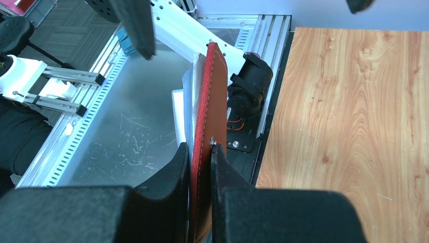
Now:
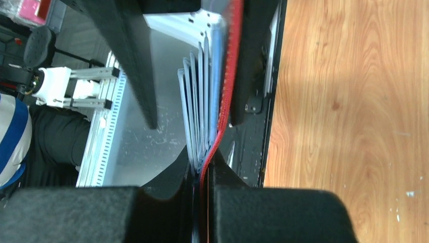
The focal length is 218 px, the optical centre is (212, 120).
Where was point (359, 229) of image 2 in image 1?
out of view
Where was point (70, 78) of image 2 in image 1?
[42, 74]
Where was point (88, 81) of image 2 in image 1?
[64, 82]
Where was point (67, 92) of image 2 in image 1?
[32, 88]
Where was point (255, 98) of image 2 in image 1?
[247, 137]
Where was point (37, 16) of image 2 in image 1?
[16, 6]
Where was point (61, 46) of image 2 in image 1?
[35, 42]
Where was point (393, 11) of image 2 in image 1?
[378, 86]
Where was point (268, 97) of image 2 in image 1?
[260, 138]
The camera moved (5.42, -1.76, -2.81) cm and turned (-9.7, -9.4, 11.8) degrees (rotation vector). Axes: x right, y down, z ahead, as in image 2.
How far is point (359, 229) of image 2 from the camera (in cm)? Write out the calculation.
In image 1: out of view, so can't triangulate
Estimated depth ≈ 34.7 cm
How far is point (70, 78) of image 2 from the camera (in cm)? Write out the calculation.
In image 1: (42, 74)
Lens distortion: small
With the camera's turn undone = (42, 74) rotated by (9.7, 9.4, -11.8) degrees = (80, 72)
Shift in x = 80 − 70 = 10 px
Pixels from centre = 80 − 212 = -132 px
Depth = (focal length × move right − pixels from centre × move ahead) ÷ shift = (218 × 5.42 − (-132) × (-2.81)) ÷ 10 = (1181.56 − 370.92) ÷ 10 = 810.64 ÷ 10 = 81.1 cm
